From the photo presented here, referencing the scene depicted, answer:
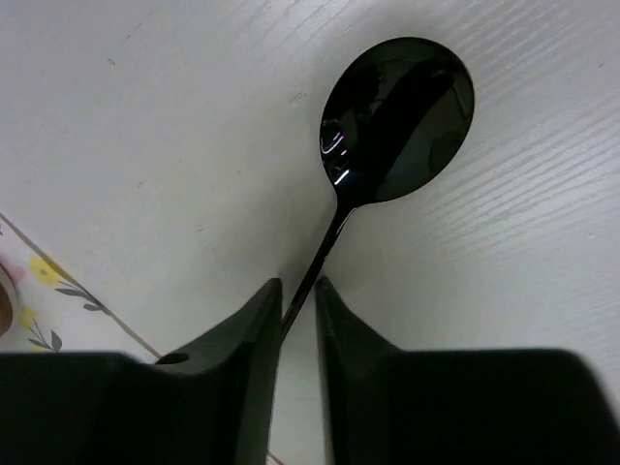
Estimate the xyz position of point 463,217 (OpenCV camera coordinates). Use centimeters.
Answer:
(5.1, -0.6, 12.9)

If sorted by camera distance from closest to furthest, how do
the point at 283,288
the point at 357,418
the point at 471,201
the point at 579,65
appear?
the point at 357,418
the point at 579,65
the point at 471,201
the point at 283,288

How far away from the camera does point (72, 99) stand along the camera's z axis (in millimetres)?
130

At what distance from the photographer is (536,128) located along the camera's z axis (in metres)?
0.111

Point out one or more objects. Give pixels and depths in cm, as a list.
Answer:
- black spoon [387,136]: 10.5 cm

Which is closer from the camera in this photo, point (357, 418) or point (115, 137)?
point (357, 418)

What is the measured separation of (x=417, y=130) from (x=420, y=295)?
6.9cm

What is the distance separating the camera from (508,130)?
0.370 feet

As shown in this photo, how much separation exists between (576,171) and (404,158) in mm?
56

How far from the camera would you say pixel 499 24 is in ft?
0.329

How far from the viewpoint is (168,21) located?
0.371 feet

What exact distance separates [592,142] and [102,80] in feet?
0.505

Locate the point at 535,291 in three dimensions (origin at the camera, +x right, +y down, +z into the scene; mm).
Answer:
(82, 20, 139)

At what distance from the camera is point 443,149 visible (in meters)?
0.105

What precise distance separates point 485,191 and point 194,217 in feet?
0.340

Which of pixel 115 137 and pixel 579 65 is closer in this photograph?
pixel 579 65

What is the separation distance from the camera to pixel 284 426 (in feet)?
0.668

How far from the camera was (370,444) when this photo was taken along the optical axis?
3.7 cm
